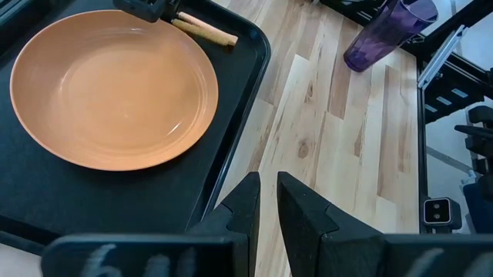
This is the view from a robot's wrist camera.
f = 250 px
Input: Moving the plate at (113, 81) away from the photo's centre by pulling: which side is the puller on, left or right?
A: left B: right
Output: A
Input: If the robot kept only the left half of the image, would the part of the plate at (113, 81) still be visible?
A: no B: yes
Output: B
